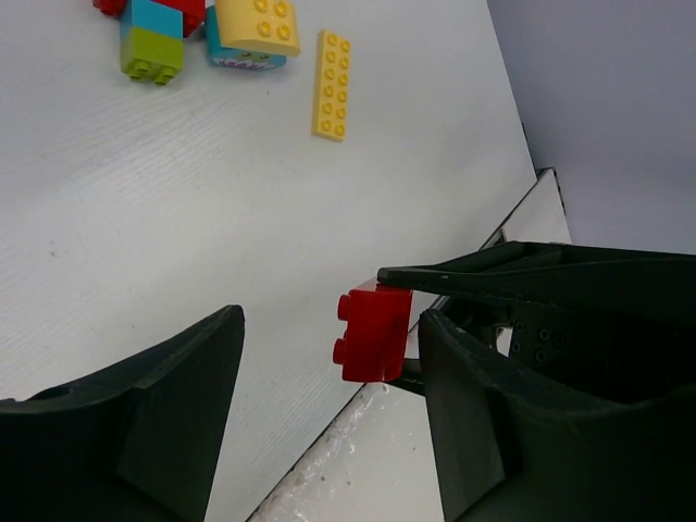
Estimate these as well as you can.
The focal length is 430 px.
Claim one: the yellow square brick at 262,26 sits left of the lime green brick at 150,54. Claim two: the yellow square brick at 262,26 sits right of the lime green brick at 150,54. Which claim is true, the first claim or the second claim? the second claim
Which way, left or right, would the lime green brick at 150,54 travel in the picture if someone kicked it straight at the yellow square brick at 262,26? right
